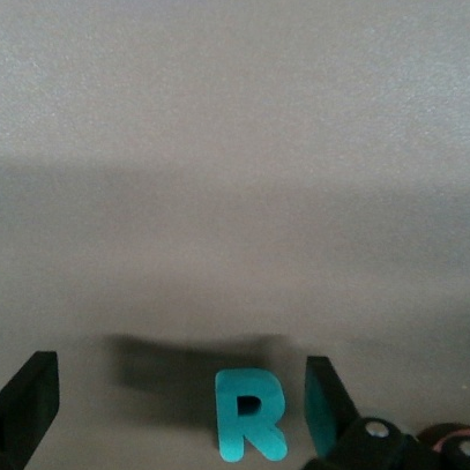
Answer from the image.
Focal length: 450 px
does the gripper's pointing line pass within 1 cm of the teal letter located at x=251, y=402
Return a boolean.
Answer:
False
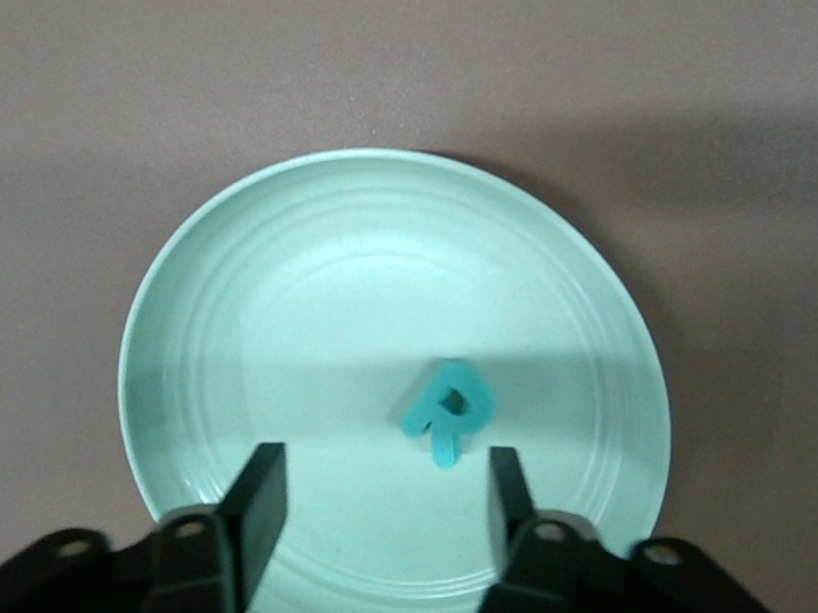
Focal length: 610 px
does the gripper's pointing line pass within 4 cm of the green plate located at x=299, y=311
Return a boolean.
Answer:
False
